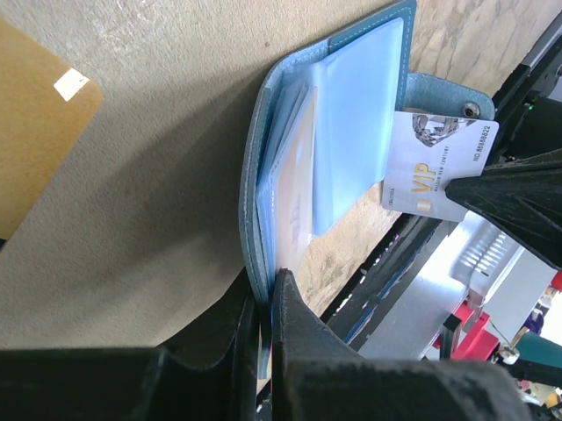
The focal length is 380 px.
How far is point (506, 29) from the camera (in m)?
0.28
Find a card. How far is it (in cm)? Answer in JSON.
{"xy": [442, 145], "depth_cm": 20.5}
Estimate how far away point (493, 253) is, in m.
0.68
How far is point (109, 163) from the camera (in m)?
0.11
